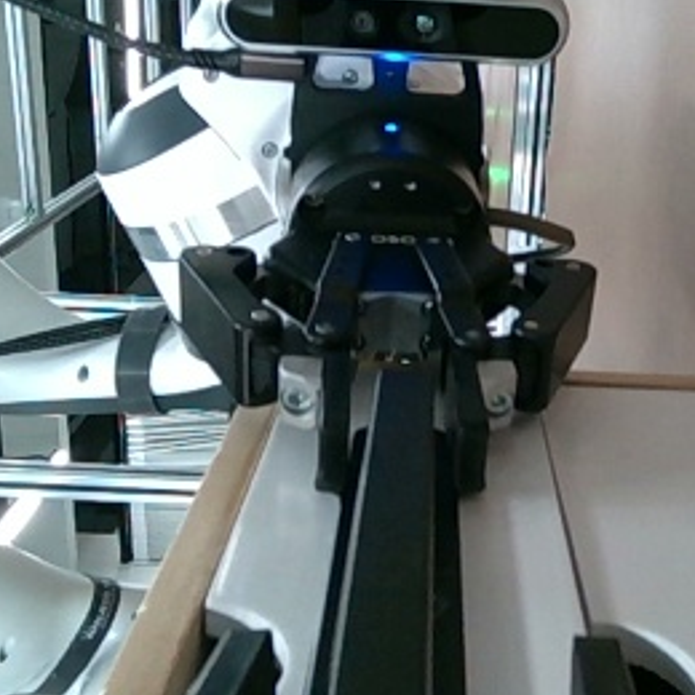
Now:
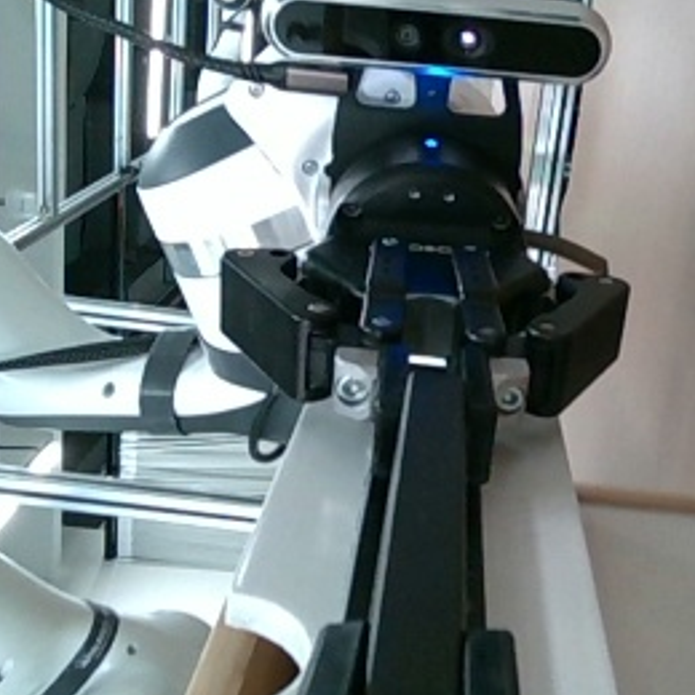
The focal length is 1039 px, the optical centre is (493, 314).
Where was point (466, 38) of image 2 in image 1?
moved
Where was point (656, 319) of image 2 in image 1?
[639, 254]
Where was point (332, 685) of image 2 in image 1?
on the gripper
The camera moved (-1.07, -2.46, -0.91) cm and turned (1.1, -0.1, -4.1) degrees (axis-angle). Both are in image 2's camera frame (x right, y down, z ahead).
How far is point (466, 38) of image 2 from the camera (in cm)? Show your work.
Same point in image 1: it moved, so can't triangulate
Depth by eye ≈ 31.6 cm
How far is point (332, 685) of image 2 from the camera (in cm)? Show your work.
Same point in image 1: it moves with the camera, so can't triangulate
Depth by eye ≈ 14.0 cm
